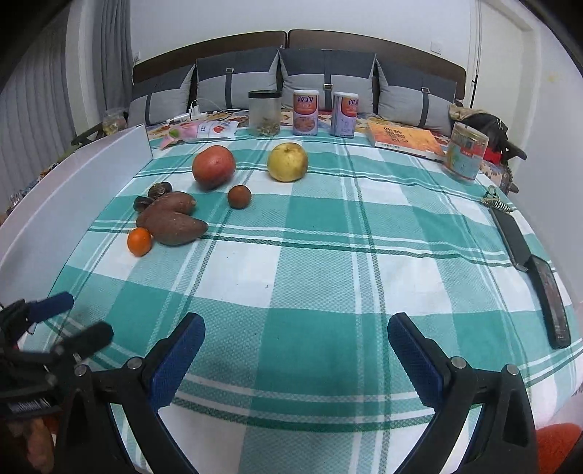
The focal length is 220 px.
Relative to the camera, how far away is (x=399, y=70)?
90.9 centimetres

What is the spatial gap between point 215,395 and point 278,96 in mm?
574

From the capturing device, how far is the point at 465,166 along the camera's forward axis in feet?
1.173

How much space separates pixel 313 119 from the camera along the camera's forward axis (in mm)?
478

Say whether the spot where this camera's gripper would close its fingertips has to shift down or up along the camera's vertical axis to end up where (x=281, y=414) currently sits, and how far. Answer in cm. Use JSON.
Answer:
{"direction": "down", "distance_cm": 7.6}

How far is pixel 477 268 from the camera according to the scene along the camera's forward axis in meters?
0.215

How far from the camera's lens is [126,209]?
0.975ft

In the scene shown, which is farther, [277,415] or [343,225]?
[343,225]

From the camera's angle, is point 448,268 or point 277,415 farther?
point 448,268

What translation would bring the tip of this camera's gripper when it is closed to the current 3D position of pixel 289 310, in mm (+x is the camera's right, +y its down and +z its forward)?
(-5, 14, 56)

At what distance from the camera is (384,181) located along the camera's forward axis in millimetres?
349

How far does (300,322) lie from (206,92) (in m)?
1.469

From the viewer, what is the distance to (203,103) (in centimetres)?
109.2

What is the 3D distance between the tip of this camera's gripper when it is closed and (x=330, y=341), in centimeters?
5.7

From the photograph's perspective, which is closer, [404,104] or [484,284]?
[484,284]

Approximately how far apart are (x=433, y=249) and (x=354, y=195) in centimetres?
13.6

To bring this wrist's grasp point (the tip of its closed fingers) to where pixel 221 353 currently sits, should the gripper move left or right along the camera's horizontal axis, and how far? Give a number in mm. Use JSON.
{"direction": "left", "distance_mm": 58}

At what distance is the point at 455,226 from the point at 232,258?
30.9 cm

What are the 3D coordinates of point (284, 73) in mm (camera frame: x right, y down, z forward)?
(-60, -1044, 1022)

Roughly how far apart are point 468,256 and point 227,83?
1421mm

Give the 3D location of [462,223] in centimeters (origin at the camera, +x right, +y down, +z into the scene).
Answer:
(26.0, -4.3, 27.6)

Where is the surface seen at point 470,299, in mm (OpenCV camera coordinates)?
(191, 53, 185)

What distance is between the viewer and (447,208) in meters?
0.300

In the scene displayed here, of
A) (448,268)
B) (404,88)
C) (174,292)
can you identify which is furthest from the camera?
(404,88)

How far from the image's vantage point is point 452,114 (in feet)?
3.018

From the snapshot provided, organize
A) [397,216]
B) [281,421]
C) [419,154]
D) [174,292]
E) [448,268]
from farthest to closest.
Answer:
[419,154] → [397,216] → [448,268] → [174,292] → [281,421]

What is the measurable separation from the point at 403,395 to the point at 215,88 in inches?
60.35
